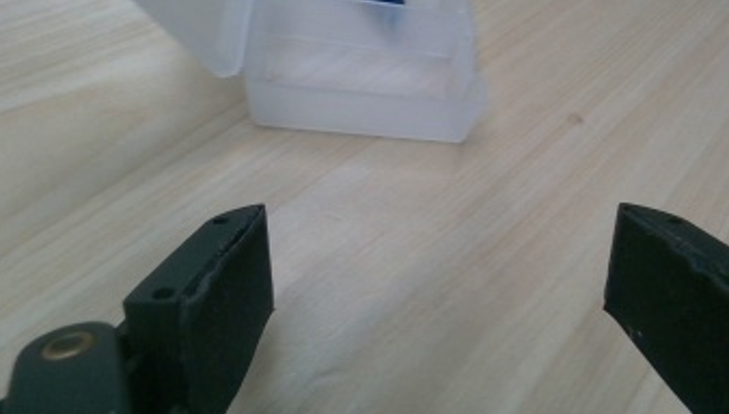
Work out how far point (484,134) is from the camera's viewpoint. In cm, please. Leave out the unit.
15.9

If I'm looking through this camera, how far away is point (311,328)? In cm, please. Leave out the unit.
12.0

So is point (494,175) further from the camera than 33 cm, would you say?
No

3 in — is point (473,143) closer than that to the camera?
No

